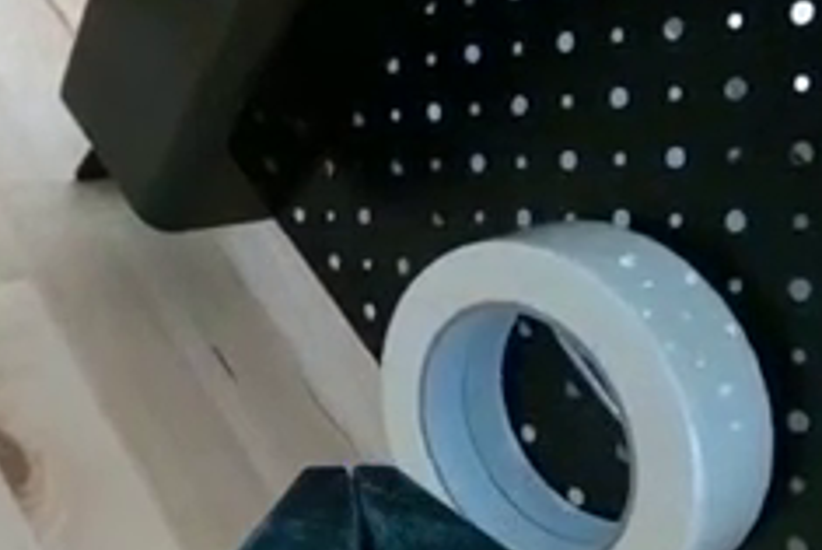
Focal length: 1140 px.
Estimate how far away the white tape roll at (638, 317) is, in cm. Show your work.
Real span: about 11.3 cm
Edges: (422, 276), (750, 520)
Apparent span = sqrt((750 - 422)^2 + (520 - 276)^2) = 409 px
Distance = focal length * real span / apparent span = 1140 * 11.3 / 409 = 31.5 cm
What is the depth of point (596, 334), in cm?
29.9
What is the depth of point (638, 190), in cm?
32.4
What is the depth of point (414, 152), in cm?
37.7
